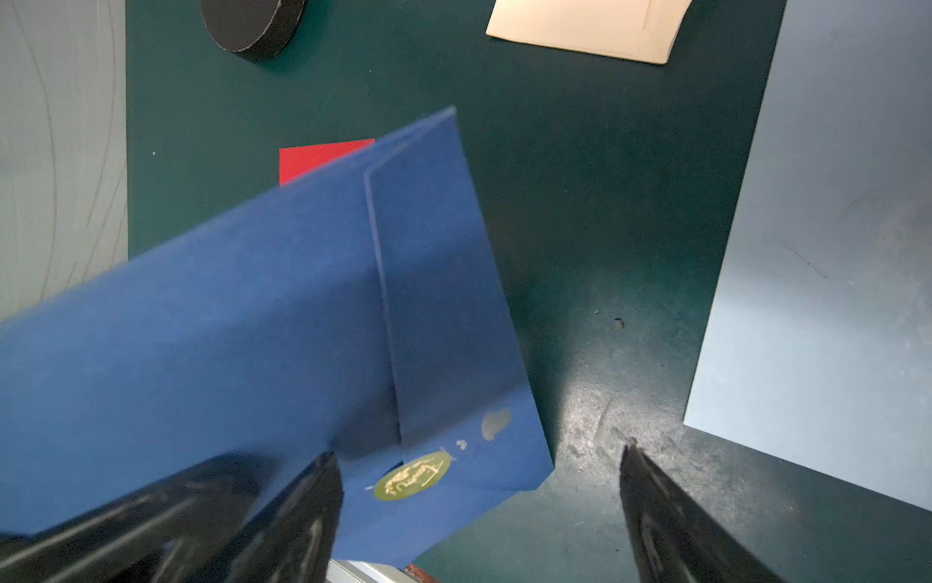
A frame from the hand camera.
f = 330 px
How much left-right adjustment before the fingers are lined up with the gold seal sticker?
2.4 centimeters to the left
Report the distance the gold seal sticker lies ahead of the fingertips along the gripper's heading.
2.9 centimeters
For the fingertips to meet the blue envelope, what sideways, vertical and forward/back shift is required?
4.2 centimeters to the left; 4.3 centimeters up; 0.6 centimeters forward
